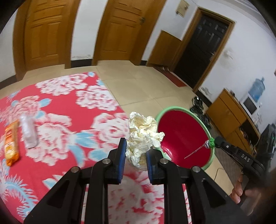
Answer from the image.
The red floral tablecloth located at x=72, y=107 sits 220 millimetres from the camera.
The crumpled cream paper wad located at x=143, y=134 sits 127 millimetres from the camera.
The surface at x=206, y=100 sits 1892 millimetres from the camera.
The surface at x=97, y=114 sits 230 millimetres from the camera.
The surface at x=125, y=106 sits 1110 millimetres from the camera.
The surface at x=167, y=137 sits 506 millimetres from the camera.
